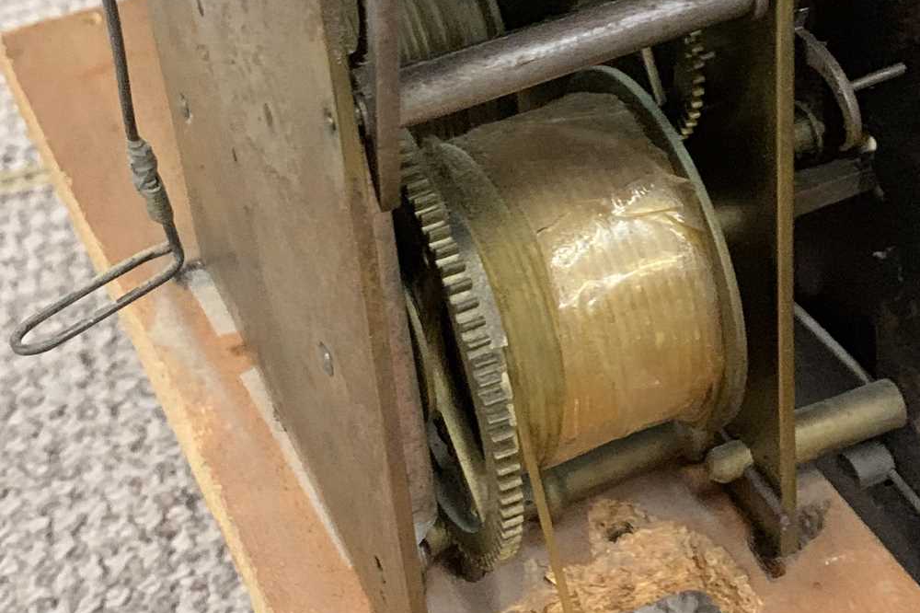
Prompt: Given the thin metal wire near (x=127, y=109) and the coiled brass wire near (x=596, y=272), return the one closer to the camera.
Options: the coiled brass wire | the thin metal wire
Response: the coiled brass wire

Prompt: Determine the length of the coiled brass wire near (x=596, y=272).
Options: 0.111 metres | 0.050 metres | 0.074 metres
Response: 0.050 metres

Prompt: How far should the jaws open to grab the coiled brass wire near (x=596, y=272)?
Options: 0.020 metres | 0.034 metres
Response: 0.034 metres

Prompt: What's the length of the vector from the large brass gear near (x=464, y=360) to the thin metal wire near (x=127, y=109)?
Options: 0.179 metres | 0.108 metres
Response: 0.108 metres

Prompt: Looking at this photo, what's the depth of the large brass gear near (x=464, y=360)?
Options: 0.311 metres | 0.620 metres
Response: 0.311 metres

